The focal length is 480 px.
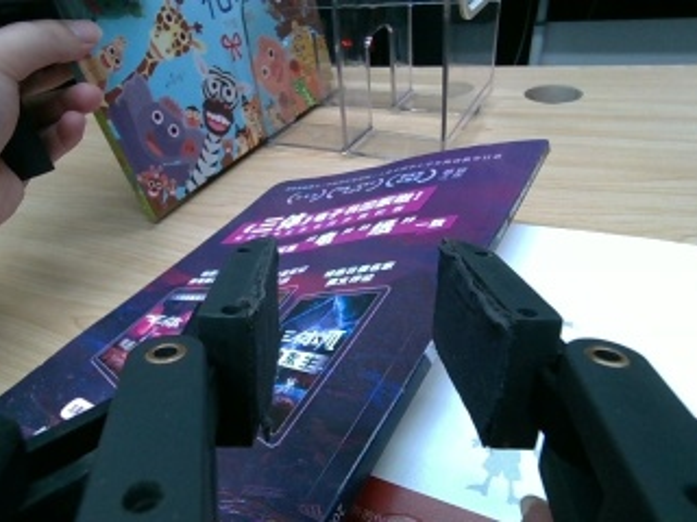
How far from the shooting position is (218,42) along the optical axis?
359 millimetres

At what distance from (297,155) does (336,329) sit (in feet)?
0.863

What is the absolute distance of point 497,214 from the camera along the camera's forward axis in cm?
19.2

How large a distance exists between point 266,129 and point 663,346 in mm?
340

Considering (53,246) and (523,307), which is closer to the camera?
(523,307)

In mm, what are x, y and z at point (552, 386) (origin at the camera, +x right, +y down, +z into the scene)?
(30, 18, 71)

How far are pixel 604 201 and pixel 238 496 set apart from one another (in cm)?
27.8

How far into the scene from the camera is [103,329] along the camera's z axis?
23.6cm

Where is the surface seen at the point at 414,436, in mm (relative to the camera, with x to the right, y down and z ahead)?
(20, 53, 143)

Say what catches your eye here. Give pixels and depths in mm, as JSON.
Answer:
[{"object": "animal-print cover", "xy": [186, 98], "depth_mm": 336}]

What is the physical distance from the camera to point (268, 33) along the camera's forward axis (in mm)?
408

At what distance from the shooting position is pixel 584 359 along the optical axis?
6.9 centimetres

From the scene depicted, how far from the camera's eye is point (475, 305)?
8.4 centimetres

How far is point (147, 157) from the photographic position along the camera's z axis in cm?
31.3

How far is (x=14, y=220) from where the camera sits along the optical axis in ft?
1.176

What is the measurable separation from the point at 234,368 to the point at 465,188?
0.168m

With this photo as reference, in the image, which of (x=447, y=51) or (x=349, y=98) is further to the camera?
(x=349, y=98)

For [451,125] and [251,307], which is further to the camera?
[451,125]
